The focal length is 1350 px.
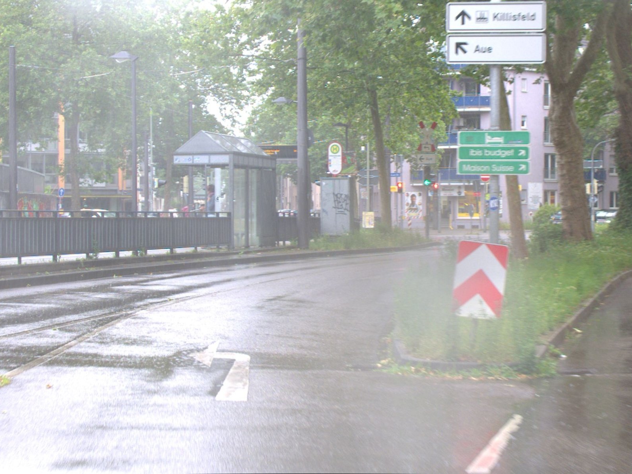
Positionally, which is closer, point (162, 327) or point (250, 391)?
point (250, 391)

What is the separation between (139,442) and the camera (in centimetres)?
894

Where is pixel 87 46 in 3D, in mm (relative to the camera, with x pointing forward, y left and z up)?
(63012, 10694, 8854)

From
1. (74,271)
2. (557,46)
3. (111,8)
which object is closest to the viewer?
(557,46)

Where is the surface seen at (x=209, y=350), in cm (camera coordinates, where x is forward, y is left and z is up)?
(1499, 119, -125)

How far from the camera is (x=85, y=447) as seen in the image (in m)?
8.80

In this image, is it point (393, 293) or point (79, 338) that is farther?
point (79, 338)

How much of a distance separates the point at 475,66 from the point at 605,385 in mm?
6737

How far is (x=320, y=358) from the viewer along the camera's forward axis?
13.6 meters

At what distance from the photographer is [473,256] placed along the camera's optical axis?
13.6 meters

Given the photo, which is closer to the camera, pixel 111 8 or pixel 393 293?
pixel 393 293

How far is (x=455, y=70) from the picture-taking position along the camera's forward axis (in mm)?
18904

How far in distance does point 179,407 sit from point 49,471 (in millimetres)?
2725

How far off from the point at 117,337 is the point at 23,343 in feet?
3.73

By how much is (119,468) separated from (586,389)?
6.51 metres

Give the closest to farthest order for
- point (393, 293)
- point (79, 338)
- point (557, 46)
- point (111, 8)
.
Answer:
point (393, 293) < point (79, 338) < point (557, 46) < point (111, 8)

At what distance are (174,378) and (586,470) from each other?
4.11 m

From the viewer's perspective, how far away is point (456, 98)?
18908mm

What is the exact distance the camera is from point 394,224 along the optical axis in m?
13.6

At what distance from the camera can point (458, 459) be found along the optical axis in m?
13.6

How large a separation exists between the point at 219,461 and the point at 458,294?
18.6 ft

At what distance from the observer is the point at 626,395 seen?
1323cm

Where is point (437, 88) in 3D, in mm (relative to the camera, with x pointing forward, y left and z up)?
(18956, -1692, 2065)
